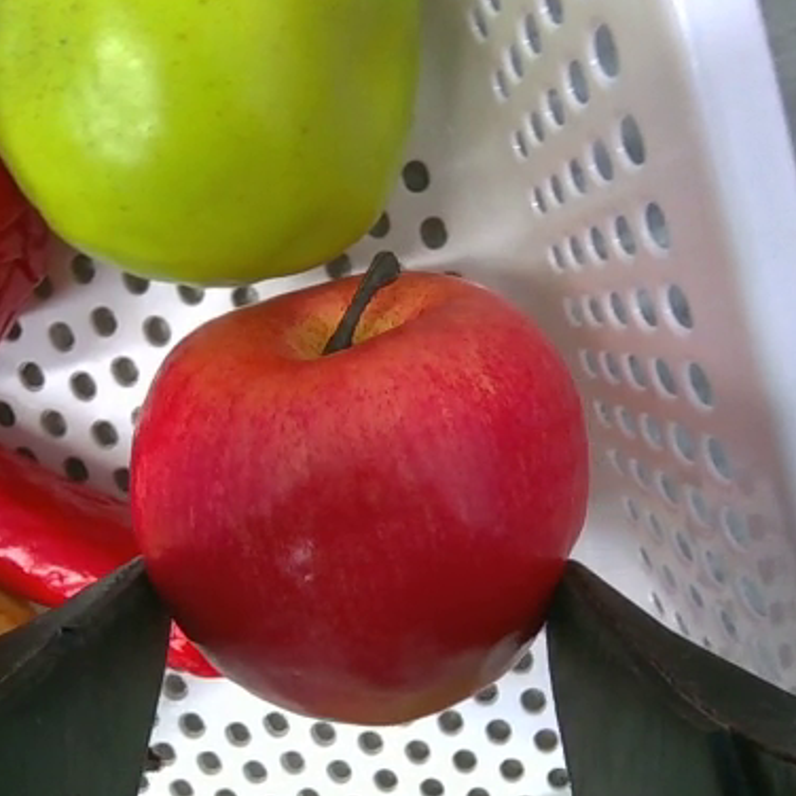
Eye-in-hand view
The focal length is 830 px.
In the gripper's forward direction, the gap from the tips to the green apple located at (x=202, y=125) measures 26 mm.
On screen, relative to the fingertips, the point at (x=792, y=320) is higher.
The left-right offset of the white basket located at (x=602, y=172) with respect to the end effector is 38 mm right.
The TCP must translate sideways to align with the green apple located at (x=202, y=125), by 19 mm left.
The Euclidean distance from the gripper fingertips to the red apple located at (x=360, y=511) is 43 mm.
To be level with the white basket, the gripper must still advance 33 mm.
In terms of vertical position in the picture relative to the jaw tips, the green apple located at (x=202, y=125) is further up.
